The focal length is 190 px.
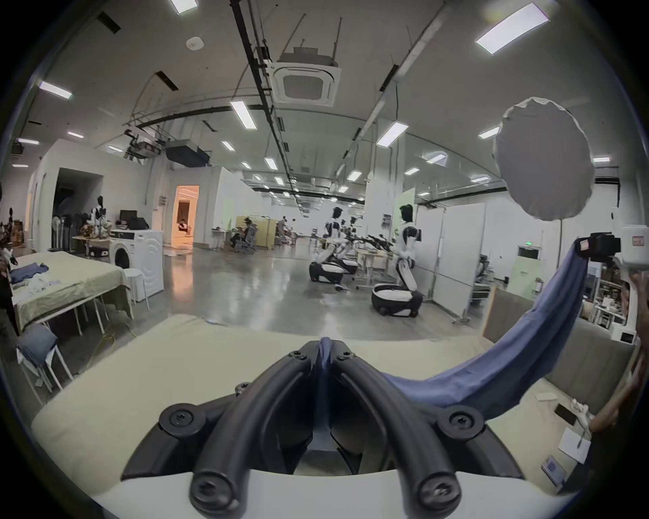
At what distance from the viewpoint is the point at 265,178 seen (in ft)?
24.89

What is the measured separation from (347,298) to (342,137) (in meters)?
6.45

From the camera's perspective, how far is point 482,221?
209.9cm

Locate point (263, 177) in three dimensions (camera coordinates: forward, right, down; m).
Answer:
(7.563, -2.656, -3.619)

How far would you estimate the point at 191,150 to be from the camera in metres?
4.53

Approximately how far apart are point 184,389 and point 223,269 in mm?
3949

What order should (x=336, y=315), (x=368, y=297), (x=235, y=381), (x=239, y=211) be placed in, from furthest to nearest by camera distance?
(x=239, y=211) > (x=368, y=297) > (x=336, y=315) > (x=235, y=381)

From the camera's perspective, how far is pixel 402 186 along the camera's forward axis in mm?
5810

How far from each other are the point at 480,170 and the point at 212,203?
37.563ft

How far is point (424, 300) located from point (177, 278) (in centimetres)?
446.5

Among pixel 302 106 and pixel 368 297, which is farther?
pixel 302 106

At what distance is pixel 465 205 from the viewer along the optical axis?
8.124 feet

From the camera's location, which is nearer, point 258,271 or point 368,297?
point 368,297

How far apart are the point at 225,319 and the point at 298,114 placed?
275.09 inches

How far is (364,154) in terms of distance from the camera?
6642 mm

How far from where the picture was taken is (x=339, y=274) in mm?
3815

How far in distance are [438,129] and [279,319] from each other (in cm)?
745.8

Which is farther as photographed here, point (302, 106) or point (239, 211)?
point (239, 211)

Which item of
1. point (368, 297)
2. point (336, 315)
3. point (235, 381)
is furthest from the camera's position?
point (368, 297)

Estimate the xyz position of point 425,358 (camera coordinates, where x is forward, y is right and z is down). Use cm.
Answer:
(78.5, 49.5, 48.2)

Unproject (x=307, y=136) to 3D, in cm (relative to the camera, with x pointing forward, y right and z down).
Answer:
(668.5, -70.0, -502.8)

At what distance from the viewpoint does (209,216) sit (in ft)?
19.88

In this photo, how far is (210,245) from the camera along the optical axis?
6.21 metres
